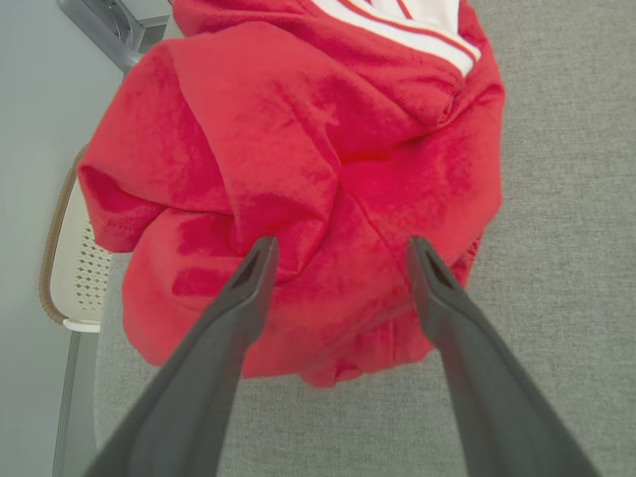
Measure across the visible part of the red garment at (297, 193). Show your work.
Physical size ≈ 17.6 cm
Edge pixels: (84, 193), (499, 193)
Size in the image = 499 − 84 = 415 px
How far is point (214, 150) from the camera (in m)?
0.116
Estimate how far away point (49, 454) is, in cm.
43.2
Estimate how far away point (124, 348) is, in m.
0.195
